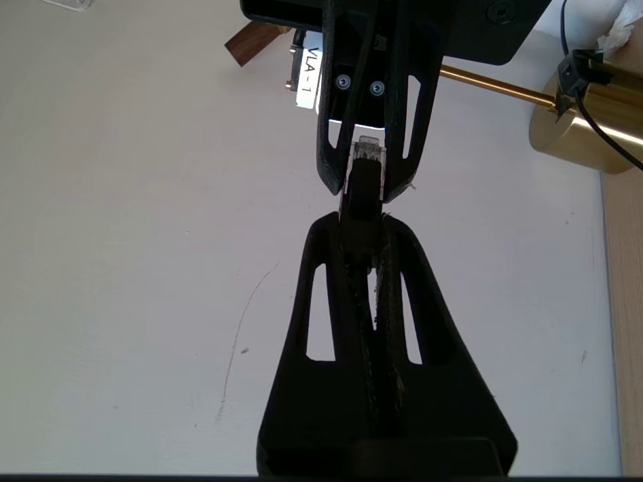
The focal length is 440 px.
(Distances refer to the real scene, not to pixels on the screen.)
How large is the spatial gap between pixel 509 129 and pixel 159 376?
21.32 inches

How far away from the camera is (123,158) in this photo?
0.498 meters

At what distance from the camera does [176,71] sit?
1.859 ft

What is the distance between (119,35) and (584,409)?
2.313 ft

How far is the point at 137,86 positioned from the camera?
546 millimetres

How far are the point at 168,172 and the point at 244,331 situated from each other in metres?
0.203

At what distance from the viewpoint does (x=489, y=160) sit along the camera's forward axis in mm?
583

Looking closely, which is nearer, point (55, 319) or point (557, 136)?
point (55, 319)

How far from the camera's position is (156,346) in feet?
1.365

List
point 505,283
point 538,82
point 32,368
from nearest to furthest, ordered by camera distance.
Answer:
point 32,368
point 505,283
point 538,82

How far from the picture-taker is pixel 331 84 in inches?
5.97

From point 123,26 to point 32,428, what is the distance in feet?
1.617

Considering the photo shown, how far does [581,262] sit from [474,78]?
0.260m

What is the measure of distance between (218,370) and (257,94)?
34.5 cm

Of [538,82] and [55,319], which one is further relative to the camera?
[538,82]

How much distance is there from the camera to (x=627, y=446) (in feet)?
1.464

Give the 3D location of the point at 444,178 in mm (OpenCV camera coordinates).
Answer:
(155, -79, 559)

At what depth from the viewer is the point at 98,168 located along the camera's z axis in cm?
48.8

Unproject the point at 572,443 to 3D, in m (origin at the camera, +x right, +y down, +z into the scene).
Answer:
(0.247, 0.200, 0.430)

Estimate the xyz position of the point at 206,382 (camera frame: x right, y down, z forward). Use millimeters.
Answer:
(-107, 132, 409)

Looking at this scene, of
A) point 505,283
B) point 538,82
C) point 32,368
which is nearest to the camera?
point 32,368

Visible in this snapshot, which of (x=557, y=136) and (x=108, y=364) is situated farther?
(x=557, y=136)

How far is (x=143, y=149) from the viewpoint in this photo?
50.7 centimetres
